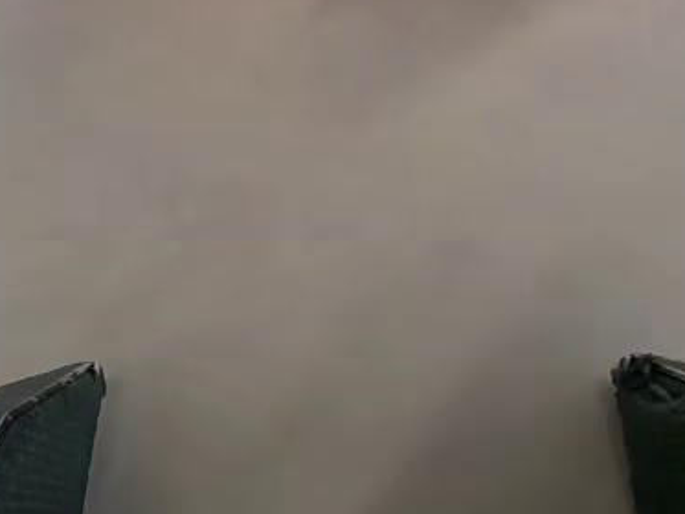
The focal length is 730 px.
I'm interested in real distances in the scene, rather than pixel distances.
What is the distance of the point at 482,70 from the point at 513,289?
0.153ft

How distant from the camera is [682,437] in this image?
8.1 cm

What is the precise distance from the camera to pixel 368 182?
12.0cm

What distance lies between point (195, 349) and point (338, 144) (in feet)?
0.14

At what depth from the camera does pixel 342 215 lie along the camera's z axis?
4.59 inches

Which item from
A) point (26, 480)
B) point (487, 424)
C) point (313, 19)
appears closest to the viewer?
point (26, 480)

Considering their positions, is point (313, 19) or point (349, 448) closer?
point (349, 448)

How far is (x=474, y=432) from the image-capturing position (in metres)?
0.10

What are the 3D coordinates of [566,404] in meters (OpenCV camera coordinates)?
(0.031, 0.020, 0.100)

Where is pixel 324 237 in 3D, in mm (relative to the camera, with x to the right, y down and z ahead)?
(-3, -3, 114)

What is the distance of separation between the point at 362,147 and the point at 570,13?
0.05 m

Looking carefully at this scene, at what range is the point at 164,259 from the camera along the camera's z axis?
4.39 inches

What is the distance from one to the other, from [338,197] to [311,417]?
38 millimetres

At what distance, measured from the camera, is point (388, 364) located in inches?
4.02

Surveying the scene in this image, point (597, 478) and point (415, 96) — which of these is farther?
point (415, 96)

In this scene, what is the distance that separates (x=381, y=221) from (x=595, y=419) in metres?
0.04

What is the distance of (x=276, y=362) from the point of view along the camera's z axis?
10.2 centimetres

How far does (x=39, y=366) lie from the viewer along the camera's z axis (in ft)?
0.33

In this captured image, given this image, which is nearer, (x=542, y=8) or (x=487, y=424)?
(x=487, y=424)

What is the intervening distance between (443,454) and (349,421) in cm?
1.3

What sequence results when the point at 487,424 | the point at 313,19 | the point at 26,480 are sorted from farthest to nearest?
1. the point at 313,19
2. the point at 487,424
3. the point at 26,480

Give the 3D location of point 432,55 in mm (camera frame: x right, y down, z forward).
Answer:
(16, -36, 137)

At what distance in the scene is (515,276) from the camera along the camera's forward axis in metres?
0.11
